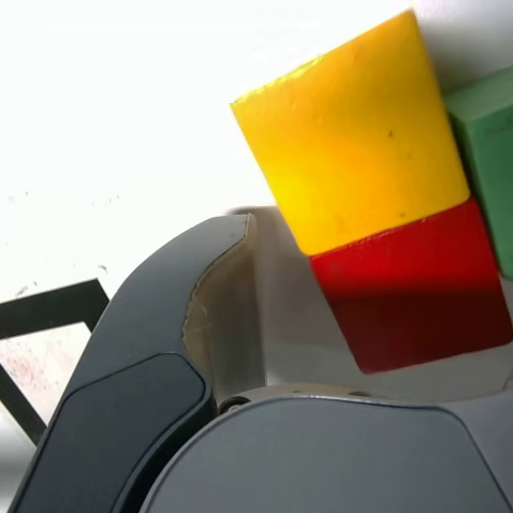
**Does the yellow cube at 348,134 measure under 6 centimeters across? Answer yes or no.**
Yes

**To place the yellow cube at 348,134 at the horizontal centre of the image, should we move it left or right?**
Left

